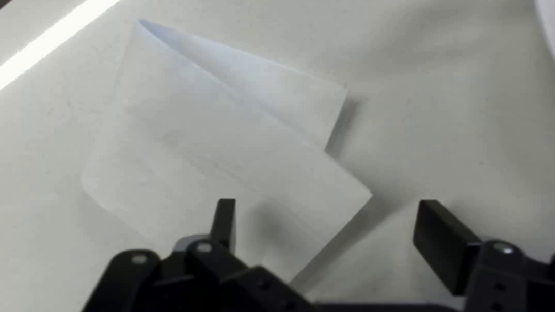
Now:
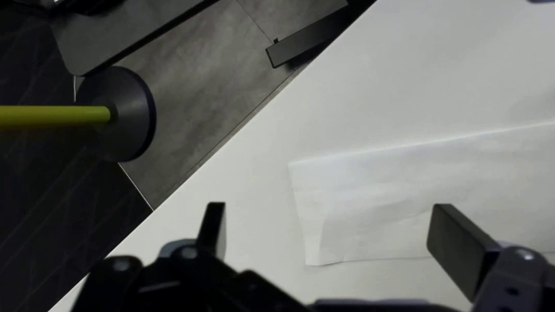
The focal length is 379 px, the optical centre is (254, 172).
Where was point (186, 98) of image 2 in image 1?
hidden
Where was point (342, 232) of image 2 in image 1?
[88, 215]
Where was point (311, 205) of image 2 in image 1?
[49, 173]
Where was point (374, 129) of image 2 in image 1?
[138, 74]
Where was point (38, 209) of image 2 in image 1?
out of view
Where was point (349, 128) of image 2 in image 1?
[106, 68]
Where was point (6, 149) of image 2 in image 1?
out of view
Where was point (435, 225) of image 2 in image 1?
on the gripper
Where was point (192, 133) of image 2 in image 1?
hidden
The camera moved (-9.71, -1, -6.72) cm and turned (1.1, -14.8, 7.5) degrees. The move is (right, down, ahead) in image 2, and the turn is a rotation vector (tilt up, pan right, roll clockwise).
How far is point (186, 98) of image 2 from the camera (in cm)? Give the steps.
Same point in image 1: hidden, so can't triangulate
Depth by eye ≈ 126.4 cm
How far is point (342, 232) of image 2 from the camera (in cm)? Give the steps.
Same point in image 1: (88, 215)
Lens distortion: small
Without the rotation = (88, 215) rotated by (-1.1, 14.8, -7.5) degrees = (201, 233)
Parallax in x = 201 − 342 = -141 px
Pixels from centre = 201 − 254 = -53 px
Depth = (focal length × move right − pixels from centre × move ahead) ÷ parallax = (379 × (-9.71) − (-53) × (-6.72)) ÷ (-141) = (-3680.09 − 356.16) ÷ (-141) = -4036.25 ÷ (-141) = 28.6 cm
